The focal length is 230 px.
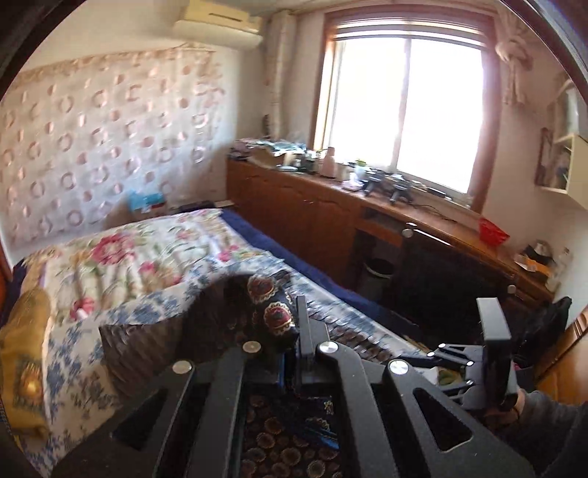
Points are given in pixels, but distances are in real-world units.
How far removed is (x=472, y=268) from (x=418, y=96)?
1397 mm

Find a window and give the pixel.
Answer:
(404,110)

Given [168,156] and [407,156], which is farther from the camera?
[168,156]

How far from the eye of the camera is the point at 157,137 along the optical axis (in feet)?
4.992

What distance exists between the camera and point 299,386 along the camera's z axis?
6.6cm

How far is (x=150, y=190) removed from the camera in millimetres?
1679

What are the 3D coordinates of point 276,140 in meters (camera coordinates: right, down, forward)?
(-0.154, -0.983, 1.984)

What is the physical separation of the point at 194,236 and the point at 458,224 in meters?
1.597

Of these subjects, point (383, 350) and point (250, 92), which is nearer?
point (383, 350)

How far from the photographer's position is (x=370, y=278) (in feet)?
4.977

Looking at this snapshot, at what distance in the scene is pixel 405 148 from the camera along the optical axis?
143.3 centimetres

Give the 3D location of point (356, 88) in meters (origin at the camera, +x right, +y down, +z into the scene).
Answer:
(0.537, -1.313, 1.520)

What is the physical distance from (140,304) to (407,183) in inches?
60.61

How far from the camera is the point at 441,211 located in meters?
1.255

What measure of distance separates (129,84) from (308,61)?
1.573m

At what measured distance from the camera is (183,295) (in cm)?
39.3

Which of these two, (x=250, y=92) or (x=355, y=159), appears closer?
(x=355, y=159)

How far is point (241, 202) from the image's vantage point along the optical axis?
2124mm
